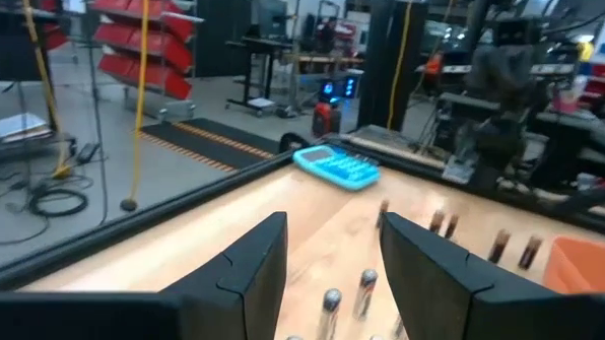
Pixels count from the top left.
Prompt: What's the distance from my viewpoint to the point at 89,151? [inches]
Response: roughly 103.8 in

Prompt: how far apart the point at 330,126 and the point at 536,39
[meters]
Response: roughly 3.337 m

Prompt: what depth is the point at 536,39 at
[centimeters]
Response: roughly 48.2 cm

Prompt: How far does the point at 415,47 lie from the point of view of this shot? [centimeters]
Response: roughly 410.4 cm

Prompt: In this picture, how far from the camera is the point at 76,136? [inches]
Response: roughly 114.6 in

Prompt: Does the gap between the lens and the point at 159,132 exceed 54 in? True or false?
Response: true

